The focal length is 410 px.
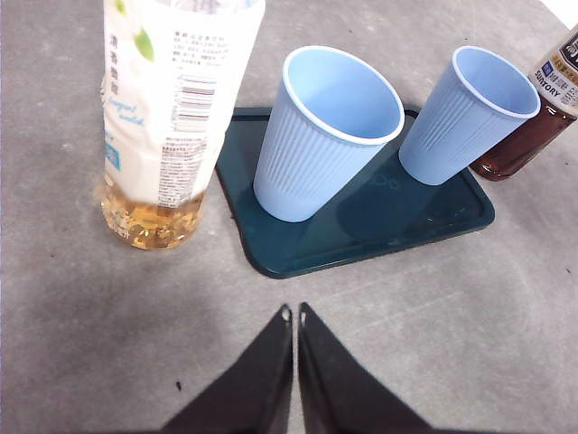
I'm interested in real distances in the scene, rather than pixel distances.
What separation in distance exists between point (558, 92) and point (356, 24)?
0.907 ft

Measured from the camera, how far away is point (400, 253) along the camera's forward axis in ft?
1.15

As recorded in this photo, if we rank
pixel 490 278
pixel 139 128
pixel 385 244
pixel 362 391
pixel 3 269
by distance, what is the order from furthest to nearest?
pixel 490 278, pixel 385 244, pixel 3 269, pixel 139 128, pixel 362 391

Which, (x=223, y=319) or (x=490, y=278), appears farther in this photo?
(x=490, y=278)

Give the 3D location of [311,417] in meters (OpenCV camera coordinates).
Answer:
(0.004, 0.049, 0.100)

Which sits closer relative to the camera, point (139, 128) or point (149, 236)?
point (139, 128)

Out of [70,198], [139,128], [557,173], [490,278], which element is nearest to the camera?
[139,128]

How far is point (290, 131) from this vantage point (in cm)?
25.0

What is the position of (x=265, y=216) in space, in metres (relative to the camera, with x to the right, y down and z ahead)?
(-0.023, -0.001, 0.318)

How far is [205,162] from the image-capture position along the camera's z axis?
0.23 metres

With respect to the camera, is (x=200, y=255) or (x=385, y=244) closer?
(x=200, y=255)

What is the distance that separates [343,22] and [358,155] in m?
0.36

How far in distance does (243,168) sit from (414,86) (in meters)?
0.28

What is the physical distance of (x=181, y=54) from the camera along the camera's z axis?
0.529ft

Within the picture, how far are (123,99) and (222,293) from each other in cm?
14.3

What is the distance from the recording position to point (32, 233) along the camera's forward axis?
25.4cm

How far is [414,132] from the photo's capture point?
0.39m

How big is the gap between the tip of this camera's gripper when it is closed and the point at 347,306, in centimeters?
18.9

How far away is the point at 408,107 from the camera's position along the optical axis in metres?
0.48

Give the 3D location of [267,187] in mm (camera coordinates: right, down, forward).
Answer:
(-21, -22, 300)

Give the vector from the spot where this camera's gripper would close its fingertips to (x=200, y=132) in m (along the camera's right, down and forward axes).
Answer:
(-0.048, -0.072, 0.080)

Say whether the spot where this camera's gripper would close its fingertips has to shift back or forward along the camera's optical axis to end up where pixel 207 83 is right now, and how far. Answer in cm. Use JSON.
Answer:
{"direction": "forward", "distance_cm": 5.5}

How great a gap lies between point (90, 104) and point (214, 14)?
0.21m

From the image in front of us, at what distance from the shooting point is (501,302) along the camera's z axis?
0.36 metres

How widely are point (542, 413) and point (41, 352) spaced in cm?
34.8

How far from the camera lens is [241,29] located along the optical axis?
0.557 ft

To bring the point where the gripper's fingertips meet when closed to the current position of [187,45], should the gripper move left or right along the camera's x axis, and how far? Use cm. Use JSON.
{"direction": "left", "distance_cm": 4.3}
